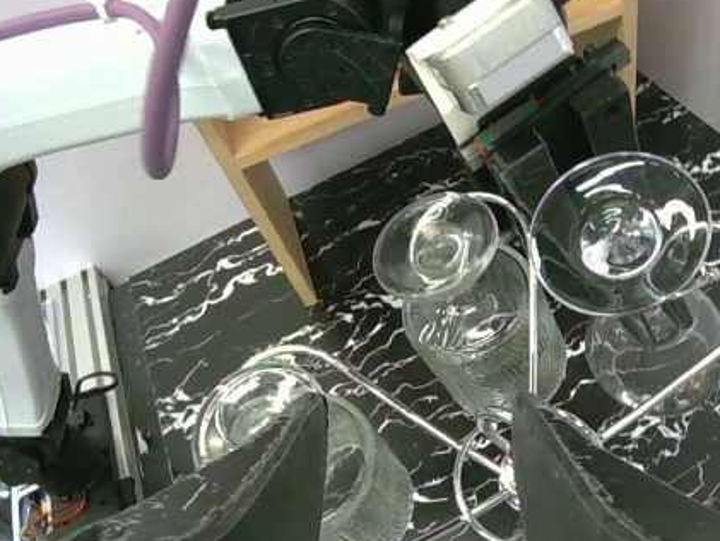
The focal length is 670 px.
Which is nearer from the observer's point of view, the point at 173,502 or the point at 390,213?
the point at 173,502

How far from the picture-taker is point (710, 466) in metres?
0.52

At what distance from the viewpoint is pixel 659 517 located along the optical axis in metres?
0.07

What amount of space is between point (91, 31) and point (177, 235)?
0.59 meters

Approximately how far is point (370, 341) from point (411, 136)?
0.33m

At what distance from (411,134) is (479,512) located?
529mm

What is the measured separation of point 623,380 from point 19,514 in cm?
63.4

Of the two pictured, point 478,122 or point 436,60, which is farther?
point 478,122

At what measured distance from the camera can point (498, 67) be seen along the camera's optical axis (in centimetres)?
22.7

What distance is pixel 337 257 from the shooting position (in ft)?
2.63

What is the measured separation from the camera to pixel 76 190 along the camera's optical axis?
84.8 cm

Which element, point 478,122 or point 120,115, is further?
point 120,115

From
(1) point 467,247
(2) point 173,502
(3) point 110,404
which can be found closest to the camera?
(2) point 173,502

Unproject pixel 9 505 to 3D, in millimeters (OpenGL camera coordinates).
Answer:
(-364, -246, -713)

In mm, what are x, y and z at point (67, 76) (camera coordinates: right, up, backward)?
(-143, 95, -352)

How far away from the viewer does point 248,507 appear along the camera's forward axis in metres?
0.08

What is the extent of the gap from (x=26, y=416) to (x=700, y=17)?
750mm

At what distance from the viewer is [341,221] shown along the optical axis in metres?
0.84

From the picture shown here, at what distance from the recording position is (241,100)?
1.127 ft

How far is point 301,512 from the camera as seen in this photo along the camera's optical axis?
11.4 centimetres

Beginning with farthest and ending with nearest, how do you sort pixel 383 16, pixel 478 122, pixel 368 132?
pixel 368 132 → pixel 383 16 → pixel 478 122

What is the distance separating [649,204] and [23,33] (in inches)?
12.51

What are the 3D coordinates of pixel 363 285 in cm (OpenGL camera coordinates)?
(0.5, -1.7, -76.2)
